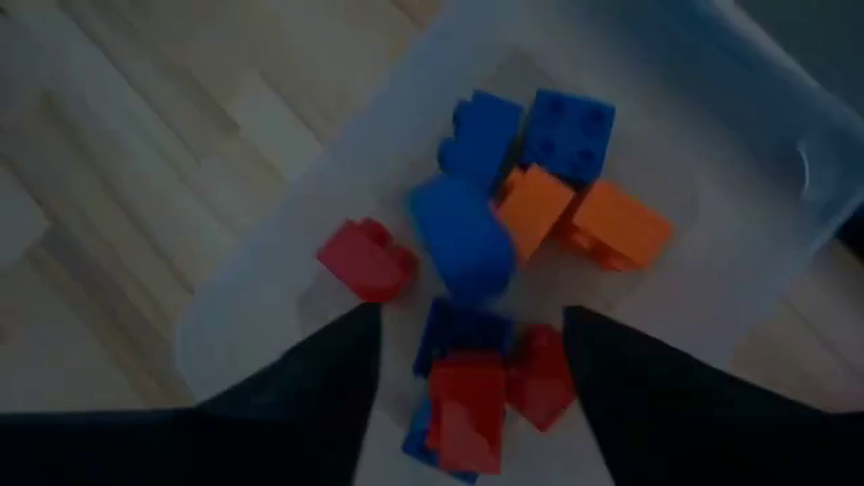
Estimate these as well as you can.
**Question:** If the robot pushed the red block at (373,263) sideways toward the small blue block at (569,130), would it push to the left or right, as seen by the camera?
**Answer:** right

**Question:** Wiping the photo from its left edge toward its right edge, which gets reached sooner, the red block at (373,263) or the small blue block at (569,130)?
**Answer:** the red block

